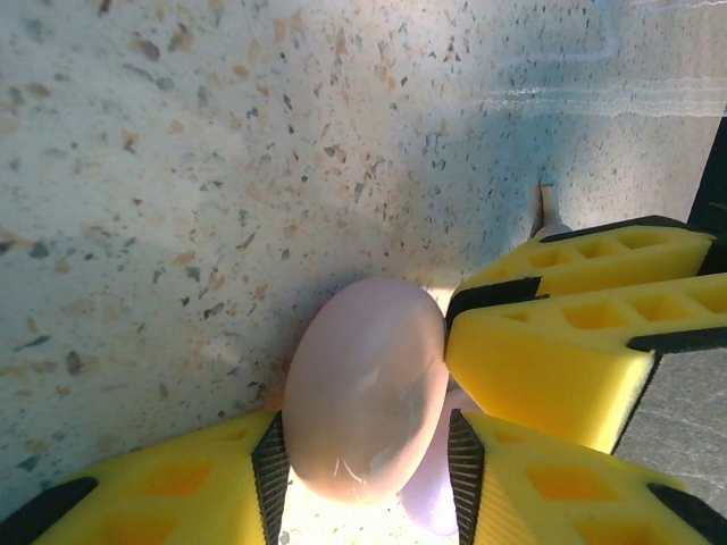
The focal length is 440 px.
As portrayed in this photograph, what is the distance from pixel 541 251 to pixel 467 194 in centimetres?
2.8

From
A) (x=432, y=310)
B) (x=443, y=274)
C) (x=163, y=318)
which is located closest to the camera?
(x=163, y=318)

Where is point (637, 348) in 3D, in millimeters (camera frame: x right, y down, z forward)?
(47, 13, 75)

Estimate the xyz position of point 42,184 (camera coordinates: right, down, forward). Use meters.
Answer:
(-0.040, -0.011, 0.055)

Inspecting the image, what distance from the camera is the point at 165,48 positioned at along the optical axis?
6.1 centimetres

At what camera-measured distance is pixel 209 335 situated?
0.079 m

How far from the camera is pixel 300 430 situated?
0.083 m

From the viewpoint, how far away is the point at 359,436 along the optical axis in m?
0.083

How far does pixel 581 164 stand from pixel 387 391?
167 millimetres

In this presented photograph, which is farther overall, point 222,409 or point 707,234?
point 707,234

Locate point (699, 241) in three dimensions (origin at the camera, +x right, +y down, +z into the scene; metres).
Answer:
(0.080, -0.007, 0.104)

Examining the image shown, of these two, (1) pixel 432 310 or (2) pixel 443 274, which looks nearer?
(1) pixel 432 310

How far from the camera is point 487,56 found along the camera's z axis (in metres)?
0.122

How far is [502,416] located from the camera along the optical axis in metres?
0.094

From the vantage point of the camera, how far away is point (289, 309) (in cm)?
9.1

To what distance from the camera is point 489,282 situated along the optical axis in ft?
0.360

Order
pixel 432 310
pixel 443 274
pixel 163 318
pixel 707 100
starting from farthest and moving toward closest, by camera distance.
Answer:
pixel 707 100
pixel 443 274
pixel 432 310
pixel 163 318

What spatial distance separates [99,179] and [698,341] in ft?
0.314

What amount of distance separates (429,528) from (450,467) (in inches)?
2.52

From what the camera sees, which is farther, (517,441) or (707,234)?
(707,234)

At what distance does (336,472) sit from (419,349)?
2.9cm

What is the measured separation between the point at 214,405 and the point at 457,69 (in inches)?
3.86

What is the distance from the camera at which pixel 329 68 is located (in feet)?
0.274
